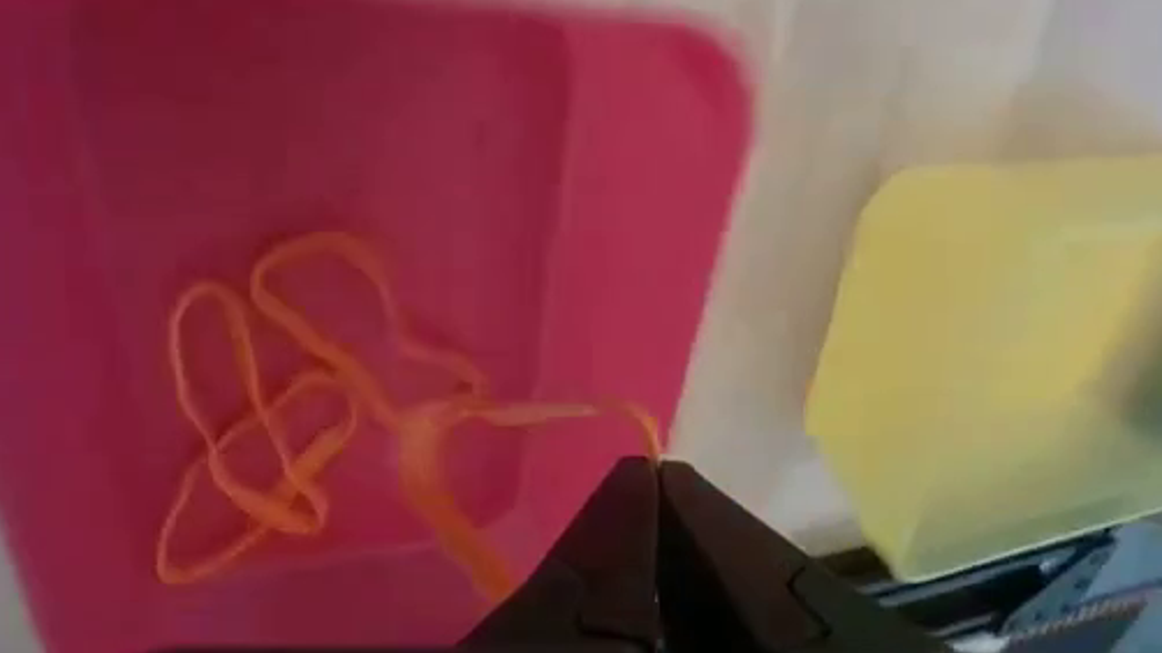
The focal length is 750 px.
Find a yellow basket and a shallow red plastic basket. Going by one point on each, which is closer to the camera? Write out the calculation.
Yellow basket: pixel (1070, 371), depth: about 32.7 cm
Shallow red plastic basket: pixel (133, 116), depth: about 15.5 cm
Compare the depths: 15.5 < 32.7
Closer to the camera: shallow red plastic basket
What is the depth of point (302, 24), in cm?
15.8
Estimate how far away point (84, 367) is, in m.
0.179
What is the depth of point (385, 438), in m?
0.219
